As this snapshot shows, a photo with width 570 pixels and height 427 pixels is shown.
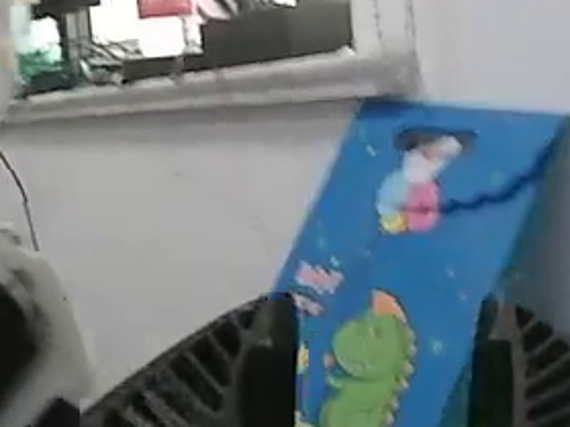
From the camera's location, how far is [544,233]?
55.7cm

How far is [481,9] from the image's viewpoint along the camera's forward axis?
577mm

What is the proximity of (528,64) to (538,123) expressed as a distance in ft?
0.134

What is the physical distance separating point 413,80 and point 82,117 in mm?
558

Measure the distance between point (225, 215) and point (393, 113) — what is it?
0.264 meters

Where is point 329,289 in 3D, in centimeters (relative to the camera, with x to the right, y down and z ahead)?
(3.0, 4.9, 60.8)

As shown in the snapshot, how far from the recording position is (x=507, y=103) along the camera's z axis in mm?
568

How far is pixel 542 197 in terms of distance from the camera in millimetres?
519

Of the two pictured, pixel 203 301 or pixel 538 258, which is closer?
pixel 538 258

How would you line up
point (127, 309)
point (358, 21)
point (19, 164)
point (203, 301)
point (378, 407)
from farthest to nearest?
1. point (19, 164)
2. point (127, 309)
3. point (203, 301)
4. point (358, 21)
5. point (378, 407)

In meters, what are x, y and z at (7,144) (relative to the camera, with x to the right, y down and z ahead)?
(-0.371, -0.095, 1.279)

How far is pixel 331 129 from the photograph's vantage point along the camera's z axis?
0.711m

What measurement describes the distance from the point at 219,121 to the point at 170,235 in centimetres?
15.2

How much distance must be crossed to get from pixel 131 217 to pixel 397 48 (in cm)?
46.7

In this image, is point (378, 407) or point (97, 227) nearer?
point (378, 407)

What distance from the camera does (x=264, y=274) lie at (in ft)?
2.657

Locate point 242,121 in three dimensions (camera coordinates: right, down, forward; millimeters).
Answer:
(-38, -81, 817)

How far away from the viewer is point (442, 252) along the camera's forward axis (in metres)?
0.545

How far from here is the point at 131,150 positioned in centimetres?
99.5

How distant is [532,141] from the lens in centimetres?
53.4

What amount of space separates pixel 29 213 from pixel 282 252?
0.565m

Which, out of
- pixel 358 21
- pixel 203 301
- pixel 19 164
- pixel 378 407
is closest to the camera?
pixel 378 407

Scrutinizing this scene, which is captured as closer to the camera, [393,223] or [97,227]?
[393,223]
